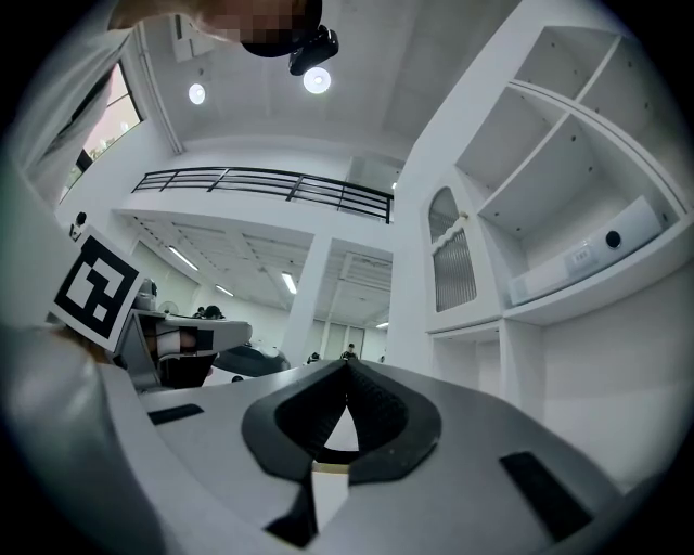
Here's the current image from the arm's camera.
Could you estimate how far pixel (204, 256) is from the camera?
Approx. 3.59 metres
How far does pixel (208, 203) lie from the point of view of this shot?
Approx. 1.86 metres
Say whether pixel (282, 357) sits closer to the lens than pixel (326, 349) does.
Yes
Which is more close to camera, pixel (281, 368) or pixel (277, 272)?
Pixel (281, 368)
